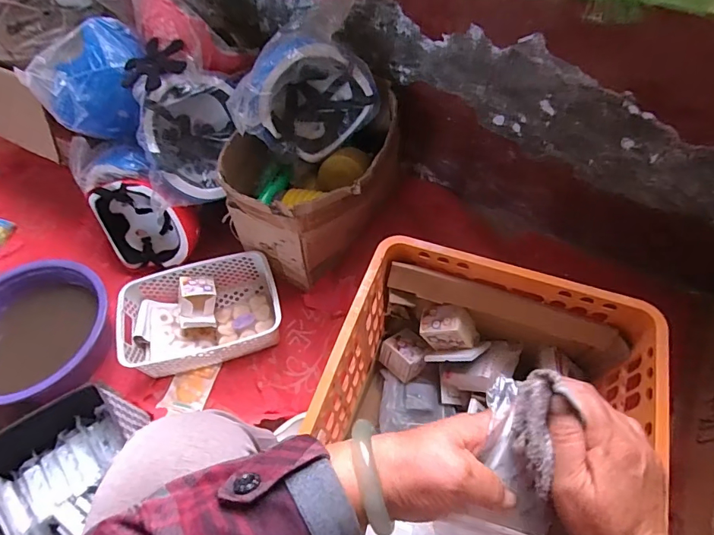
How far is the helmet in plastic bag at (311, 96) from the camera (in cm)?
81.8
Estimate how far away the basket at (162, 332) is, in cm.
88.2
